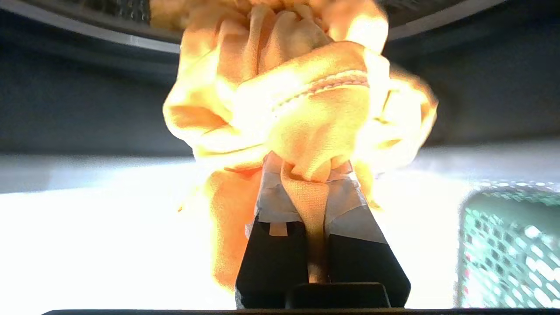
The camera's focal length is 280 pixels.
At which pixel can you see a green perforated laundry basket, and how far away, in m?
509,245, 0.53 m
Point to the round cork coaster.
I can't answer that: there isn't a round cork coaster in the photo.
